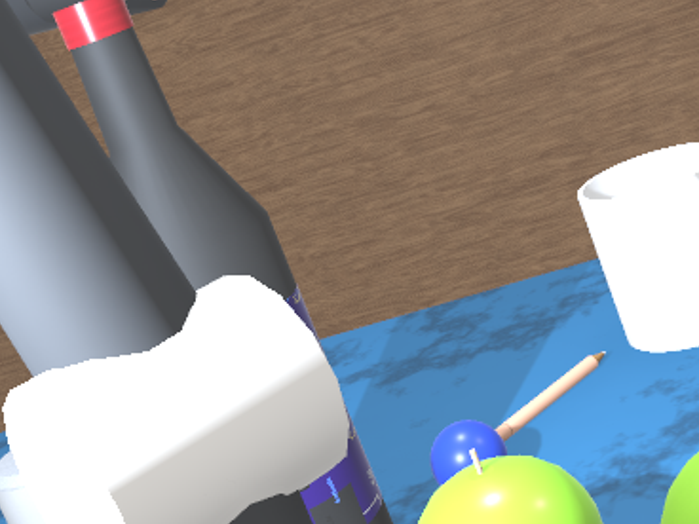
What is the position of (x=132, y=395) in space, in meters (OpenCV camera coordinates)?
(-0.052, 0.032, 0.348)

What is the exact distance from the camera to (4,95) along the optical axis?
0.37 m

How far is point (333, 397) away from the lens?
1.212ft

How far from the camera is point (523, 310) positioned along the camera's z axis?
980mm

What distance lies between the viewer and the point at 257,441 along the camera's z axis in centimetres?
35.7

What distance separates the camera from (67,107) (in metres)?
0.38

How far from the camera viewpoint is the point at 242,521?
0.36m

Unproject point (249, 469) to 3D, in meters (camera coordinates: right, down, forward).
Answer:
(-0.025, 0.051, 0.357)

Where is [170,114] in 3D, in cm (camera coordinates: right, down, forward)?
(-7.8, -6.4, 62.2)

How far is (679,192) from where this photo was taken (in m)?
0.78

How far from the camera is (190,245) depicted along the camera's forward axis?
605 mm

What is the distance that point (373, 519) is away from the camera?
25.72 inches
